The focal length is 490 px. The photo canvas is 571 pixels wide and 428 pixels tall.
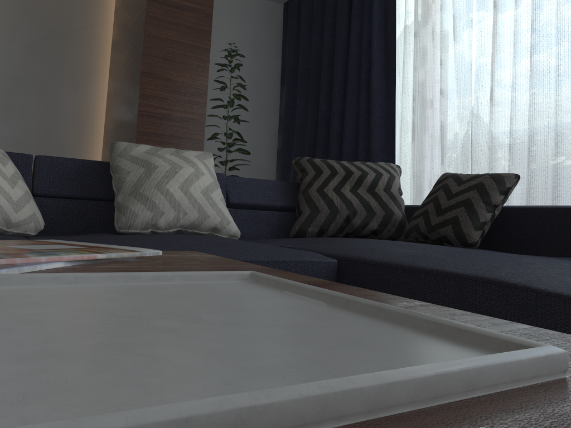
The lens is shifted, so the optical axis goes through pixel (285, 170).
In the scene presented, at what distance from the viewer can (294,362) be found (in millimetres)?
204

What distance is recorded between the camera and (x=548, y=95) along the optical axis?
8.55 ft

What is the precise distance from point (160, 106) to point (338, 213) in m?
1.48

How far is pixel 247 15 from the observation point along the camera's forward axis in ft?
15.6

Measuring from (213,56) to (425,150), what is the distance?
221 cm

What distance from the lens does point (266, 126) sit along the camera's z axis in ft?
15.7

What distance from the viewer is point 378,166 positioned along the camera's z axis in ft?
8.37

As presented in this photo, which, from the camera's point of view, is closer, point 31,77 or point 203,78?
point 203,78

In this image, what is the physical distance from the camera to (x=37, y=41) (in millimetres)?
3879

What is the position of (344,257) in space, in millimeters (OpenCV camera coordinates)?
(186, 275, 1545)

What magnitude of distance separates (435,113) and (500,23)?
2.20ft

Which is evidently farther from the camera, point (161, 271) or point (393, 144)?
point (393, 144)

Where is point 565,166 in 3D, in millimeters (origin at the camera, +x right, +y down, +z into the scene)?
(1412, -19, 2486)

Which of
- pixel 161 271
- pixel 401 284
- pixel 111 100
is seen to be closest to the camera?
pixel 161 271

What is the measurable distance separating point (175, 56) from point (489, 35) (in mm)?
1973

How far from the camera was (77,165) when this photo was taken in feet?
6.56

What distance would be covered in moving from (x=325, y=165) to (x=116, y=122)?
183 cm

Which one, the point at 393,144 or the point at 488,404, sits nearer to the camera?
the point at 488,404

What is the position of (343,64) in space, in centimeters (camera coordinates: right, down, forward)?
(48, -86, 402)

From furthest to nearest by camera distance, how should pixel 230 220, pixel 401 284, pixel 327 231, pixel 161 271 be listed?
pixel 327 231, pixel 230 220, pixel 401 284, pixel 161 271

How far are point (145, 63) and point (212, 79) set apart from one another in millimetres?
1397

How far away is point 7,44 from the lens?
3770mm

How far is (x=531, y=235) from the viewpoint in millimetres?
1909
